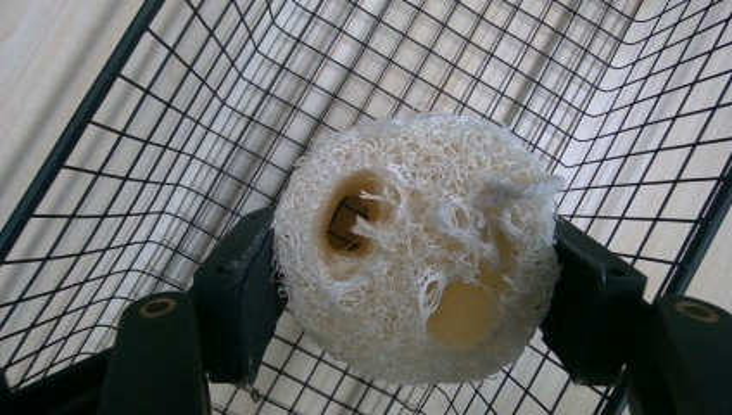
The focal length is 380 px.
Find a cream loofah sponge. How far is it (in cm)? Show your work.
Pixel: (413, 225)
Edges: (274, 243), (555, 254)
Apparent size = √((555 - 274)² + (254 - 243)²) = 281 px
Actual size ≈ 6.0 cm
Depth = focal length × actual size / apparent size = 380 × 6.0 / 281 = 8.1 cm
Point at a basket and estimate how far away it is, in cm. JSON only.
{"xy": [235, 78], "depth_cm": 15.8}
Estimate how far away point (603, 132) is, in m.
0.177
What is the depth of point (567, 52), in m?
0.175
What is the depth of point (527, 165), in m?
0.077
